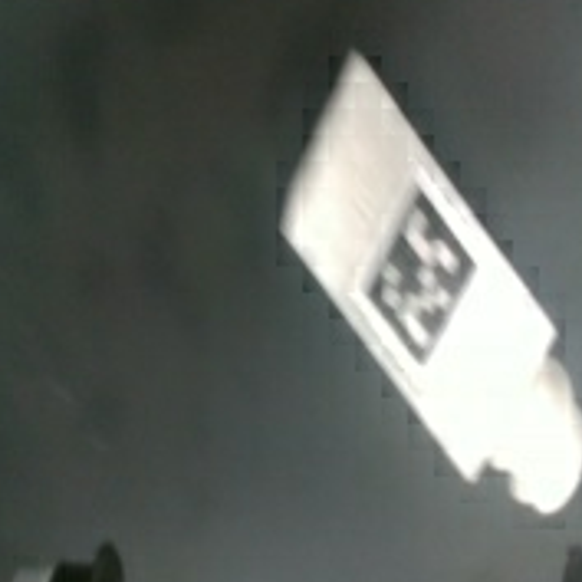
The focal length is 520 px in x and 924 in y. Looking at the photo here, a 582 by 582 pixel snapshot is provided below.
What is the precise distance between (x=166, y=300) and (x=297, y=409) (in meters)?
0.046

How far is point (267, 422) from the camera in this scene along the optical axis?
168 mm

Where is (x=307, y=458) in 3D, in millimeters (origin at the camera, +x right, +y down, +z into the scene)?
(5, 31, 169)

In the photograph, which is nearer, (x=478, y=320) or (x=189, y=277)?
(x=478, y=320)

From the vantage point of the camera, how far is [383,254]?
12.8 cm

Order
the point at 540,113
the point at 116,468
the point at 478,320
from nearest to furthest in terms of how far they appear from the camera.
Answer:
the point at 478,320, the point at 540,113, the point at 116,468

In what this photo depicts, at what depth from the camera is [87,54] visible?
6.14 inches

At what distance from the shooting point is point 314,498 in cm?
17.1

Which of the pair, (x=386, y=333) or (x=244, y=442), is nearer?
(x=386, y=333)

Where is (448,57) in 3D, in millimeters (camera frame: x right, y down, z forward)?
(46, -38, 151)

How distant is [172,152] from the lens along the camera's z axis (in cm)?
15.9

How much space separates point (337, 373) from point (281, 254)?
2.8cm

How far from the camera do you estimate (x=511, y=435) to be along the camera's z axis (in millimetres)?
135

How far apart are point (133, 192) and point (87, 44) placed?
0.088ft

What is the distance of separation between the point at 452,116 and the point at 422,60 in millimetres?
13

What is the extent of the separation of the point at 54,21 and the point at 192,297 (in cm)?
6.0

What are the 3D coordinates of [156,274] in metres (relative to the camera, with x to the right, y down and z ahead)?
(-0.042, -0.003, 0.164)

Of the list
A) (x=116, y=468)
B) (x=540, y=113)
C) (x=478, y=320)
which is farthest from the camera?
(x=116, y=468)

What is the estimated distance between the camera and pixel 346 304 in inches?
5.11

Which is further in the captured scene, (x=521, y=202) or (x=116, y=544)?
(x=116, y=544)

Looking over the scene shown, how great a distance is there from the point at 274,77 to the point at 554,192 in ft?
0.281

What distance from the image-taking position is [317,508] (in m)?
0.172

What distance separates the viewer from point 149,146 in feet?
0.520
